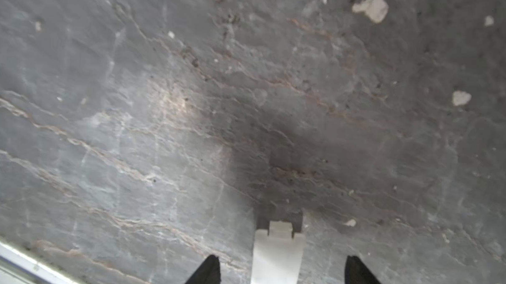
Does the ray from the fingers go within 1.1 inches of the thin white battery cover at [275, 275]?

yes

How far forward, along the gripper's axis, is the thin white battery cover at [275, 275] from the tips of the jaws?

6 millimetres

